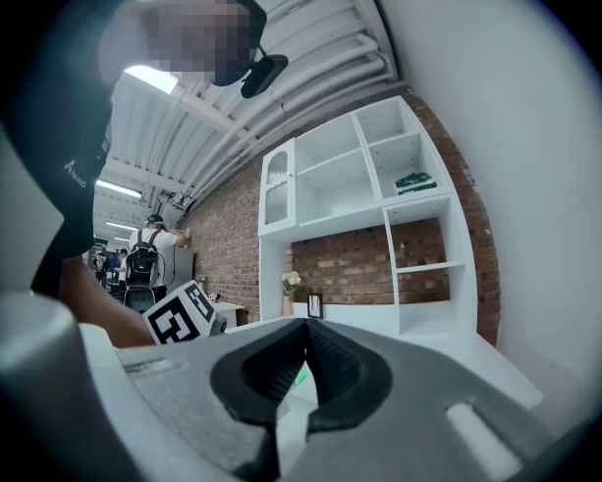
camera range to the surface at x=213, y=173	203.5 centimetres
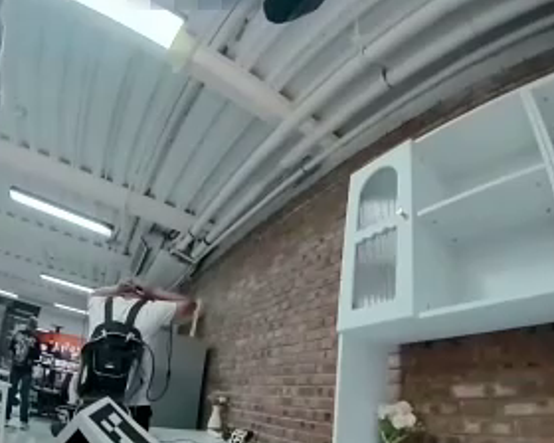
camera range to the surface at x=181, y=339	271.8 centimetres
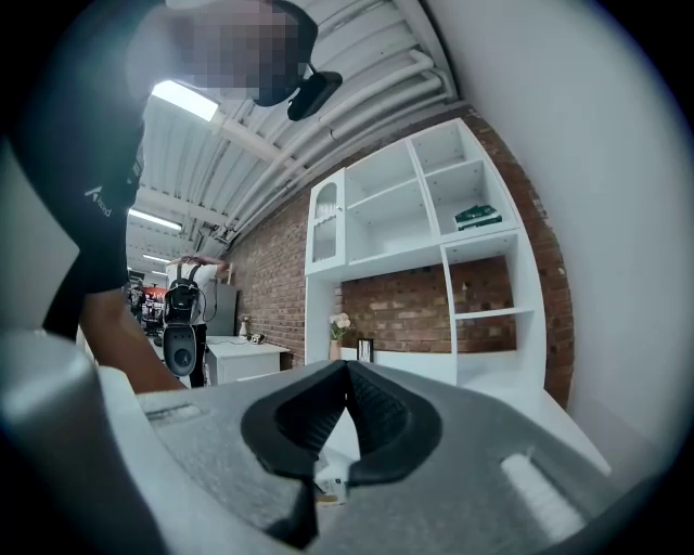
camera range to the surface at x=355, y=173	98.3 centimetres
